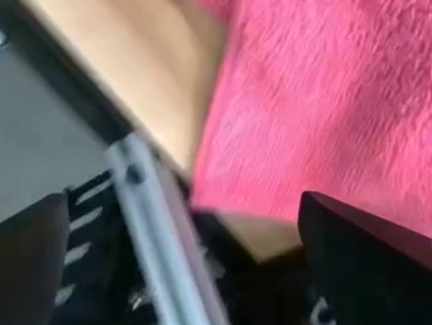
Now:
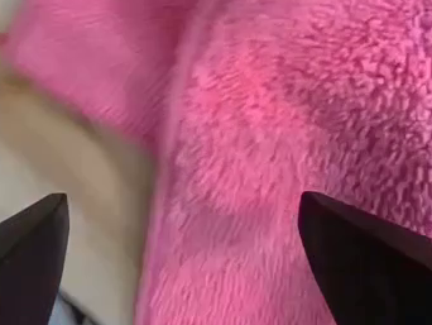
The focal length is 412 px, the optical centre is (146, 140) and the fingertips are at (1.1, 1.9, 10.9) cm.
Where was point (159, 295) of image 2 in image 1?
[219, 138]
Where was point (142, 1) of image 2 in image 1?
out of view
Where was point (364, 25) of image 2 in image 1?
out of view
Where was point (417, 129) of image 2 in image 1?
out of view
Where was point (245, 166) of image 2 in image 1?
[297, 37]
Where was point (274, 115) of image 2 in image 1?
out of view
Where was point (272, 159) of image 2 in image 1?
[319, 33]
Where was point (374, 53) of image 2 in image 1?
out of view
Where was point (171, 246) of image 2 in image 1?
[232, 99]
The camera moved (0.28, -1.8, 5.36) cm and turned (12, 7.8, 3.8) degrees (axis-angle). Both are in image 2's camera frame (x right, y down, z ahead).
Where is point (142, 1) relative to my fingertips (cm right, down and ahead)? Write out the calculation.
Same point in image 1: out of view, so can't triangulate
Depth ≈ 11.0 cm
Right of the camera = (x − centre x) × depth / focal length = (142 − 146) × 11.0 / 412 = -0.1 cm
Down from the camera = (y − centre y) × depth / focal length = (1 − 140) × 11.0 / 412 = -3.7 cm
Offset = (right, down, depth) − fingertips = (-0.1, -3.7, 11.0) − (1.1, 1.9, 10.9) = (-1.2, -5.6, 0.1) cm
Between the fingers? no
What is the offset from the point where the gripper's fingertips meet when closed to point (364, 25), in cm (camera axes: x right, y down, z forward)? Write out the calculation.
Same point in image 1: out of view, so can't triangulate
Depth ≈ 10.8 cm
Right of the camera = (x − centre x) × depth / focal length = (364 − 146) × 10.8 / 412 = 5.7 cm
Down from the camera = (y − centre y) × depth / focal length = (25 − 140) × 10.8 / 412 = -3.0 cm
Offset = (right, down, depth) − fingertips = (5.7, -3.0, 10.8) − (1.1, 1.9, 10.9) = (4.6, -4.9, -0.1) cm
Between the fingers? no
